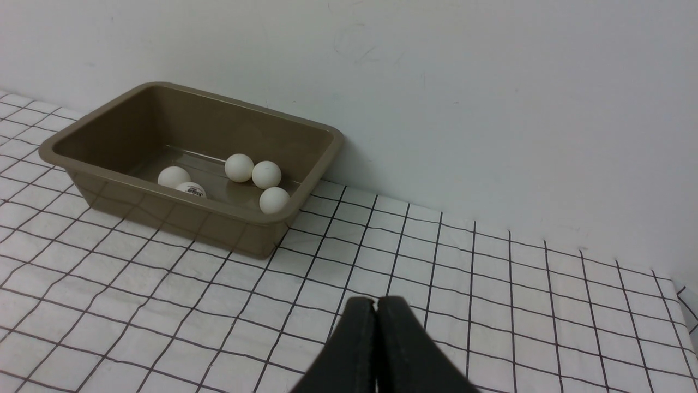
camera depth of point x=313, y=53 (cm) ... 64
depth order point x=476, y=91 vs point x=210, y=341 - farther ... point x=476, y=91
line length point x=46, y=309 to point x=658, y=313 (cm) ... 69
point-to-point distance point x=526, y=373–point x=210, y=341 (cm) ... 32
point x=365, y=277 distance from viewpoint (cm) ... 59
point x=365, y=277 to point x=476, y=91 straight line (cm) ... 26
